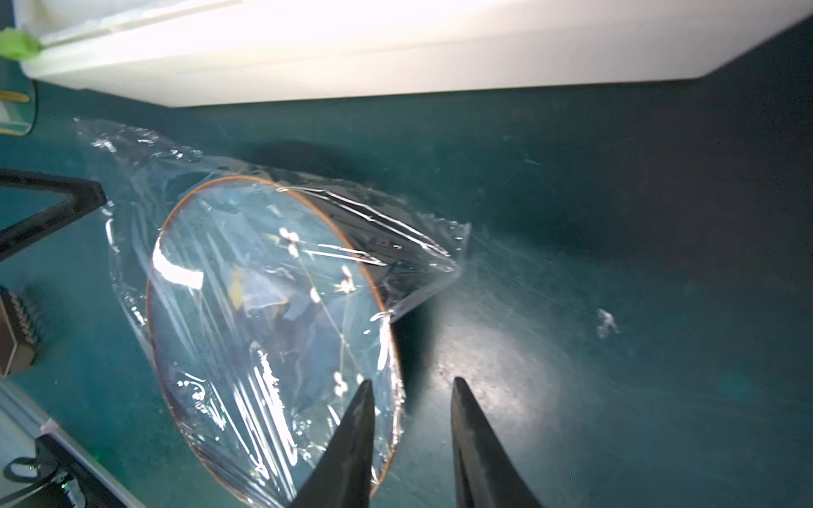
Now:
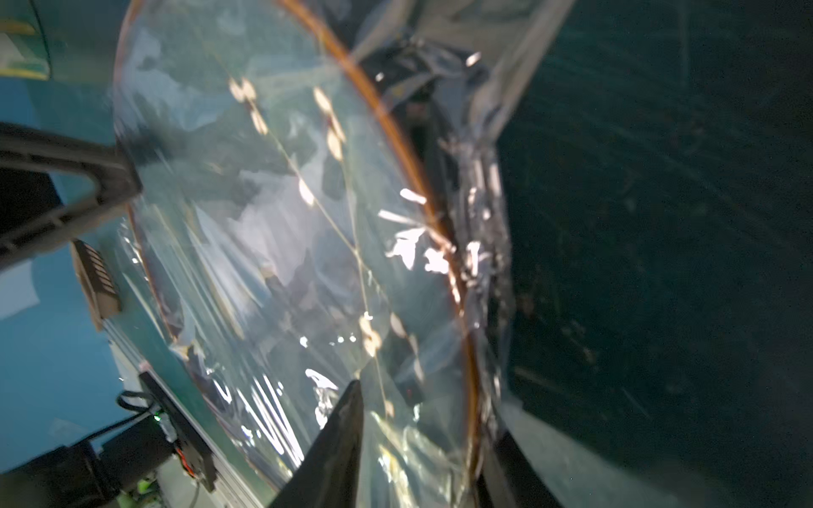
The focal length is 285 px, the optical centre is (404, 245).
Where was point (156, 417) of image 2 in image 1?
[63, 484]
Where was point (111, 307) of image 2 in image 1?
[24, 360]
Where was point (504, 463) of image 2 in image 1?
on the gripper
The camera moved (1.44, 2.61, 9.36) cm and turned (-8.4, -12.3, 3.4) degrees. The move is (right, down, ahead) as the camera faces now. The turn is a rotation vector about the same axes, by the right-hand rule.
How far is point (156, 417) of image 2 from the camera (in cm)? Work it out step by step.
Same point in image 1: (63, 484)
Lens distortion: small, but non-square pixels can throw off triangulation
Estimated depth ~ 39.2 cm
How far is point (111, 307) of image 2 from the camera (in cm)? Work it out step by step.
Same point in image 1: (24, 360)
Lens distortion: small
Corrected for the turn = (24, 360) rotated by (8.4, 12.3, -3.4) degrees = (173, 311)
Disparity in x = 173 - 111 = 62 px
Pixels from centre = 173 - 404 = -231 px
Depth = (focal length * move right - pixels from centre * move ahead) / disparity = (285 * 1.44 - (-231) * 9.36) / 62 = (410.4 - (-2162.16)) / 62 = 2572.56 / 62 = 41.5 cm
